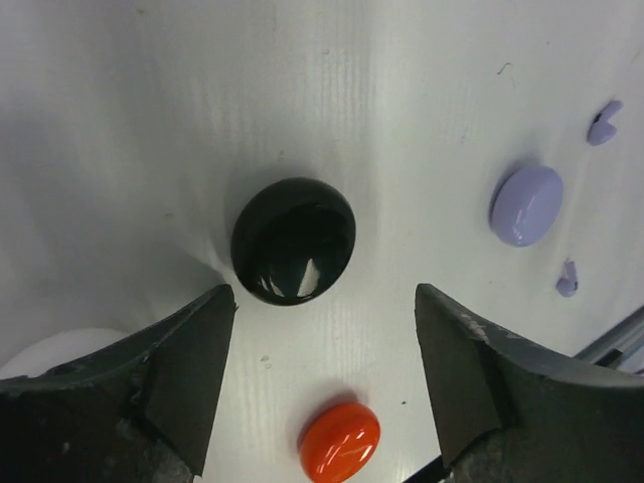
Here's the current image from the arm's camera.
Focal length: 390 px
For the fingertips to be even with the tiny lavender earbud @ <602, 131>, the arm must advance 5.3 inches.
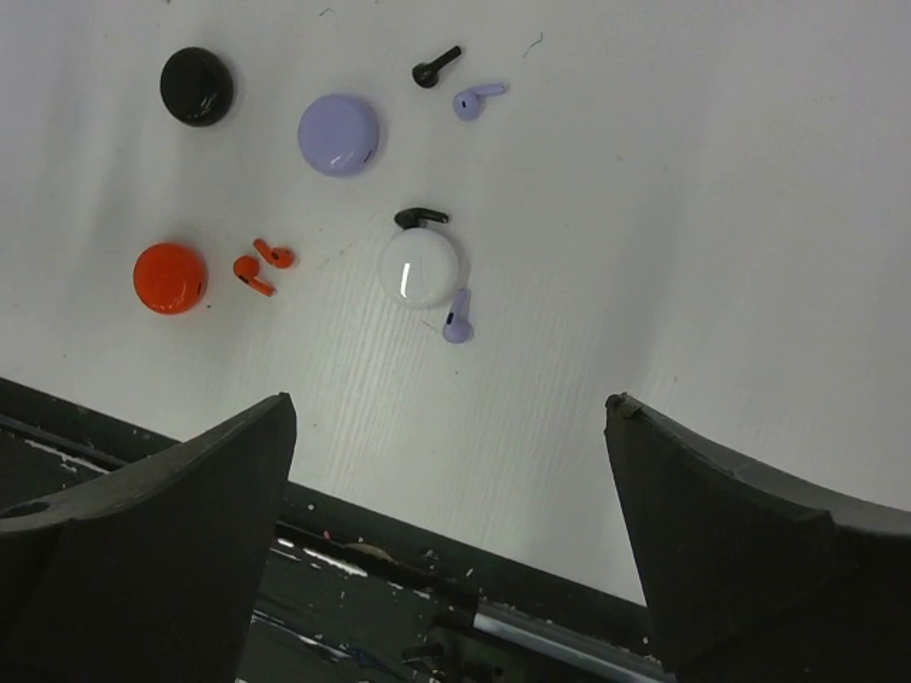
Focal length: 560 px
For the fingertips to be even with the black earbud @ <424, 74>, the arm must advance 9.9 inches.
